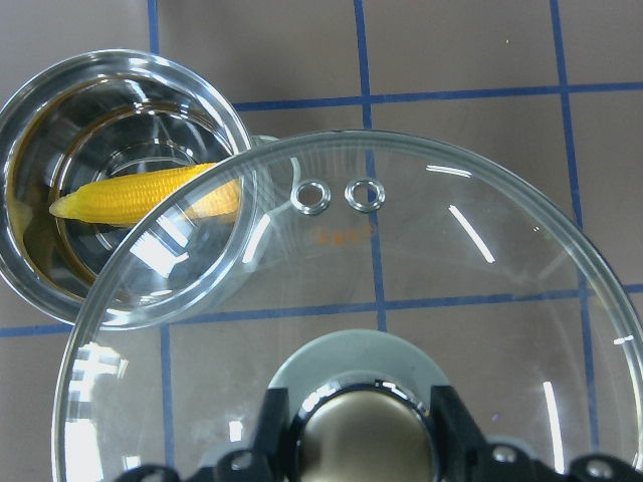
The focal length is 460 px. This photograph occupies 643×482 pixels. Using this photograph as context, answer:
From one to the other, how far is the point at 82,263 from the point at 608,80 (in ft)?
2.015

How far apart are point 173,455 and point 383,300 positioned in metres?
0.322

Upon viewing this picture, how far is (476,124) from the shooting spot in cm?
53.6

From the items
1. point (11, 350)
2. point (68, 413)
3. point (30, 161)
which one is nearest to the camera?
point (68, 413)

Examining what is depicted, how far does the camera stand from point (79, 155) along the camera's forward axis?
463 mm

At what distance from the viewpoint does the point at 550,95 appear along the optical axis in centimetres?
54.0

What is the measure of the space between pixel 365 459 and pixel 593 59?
1.905 feet

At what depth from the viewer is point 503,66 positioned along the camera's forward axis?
0.540m

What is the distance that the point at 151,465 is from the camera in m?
0.112

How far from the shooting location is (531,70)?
1.775 ft

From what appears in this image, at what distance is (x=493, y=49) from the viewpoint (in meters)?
0.541

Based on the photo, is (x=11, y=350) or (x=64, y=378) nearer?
(x=64, y=378)

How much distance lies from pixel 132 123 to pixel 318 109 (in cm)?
20.0

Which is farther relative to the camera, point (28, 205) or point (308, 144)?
point (28, 205)

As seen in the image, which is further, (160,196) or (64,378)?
(160,196)

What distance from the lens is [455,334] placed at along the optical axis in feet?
1.672

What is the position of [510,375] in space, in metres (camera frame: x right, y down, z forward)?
(0.198, 0.148, 0.500)

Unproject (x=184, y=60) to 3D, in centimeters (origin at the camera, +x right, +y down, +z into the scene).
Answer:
(-16.4, -20.3, 53.1)

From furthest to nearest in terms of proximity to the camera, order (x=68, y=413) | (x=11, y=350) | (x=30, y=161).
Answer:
(x=11, y=350) > (x=30, y=161) > (x=68, y=413)

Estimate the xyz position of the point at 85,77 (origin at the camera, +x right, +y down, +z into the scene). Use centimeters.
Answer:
(-21.2, -14.1, 40.7)

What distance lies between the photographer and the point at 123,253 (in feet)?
0.693

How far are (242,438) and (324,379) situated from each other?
9.8cm

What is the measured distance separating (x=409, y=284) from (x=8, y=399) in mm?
459
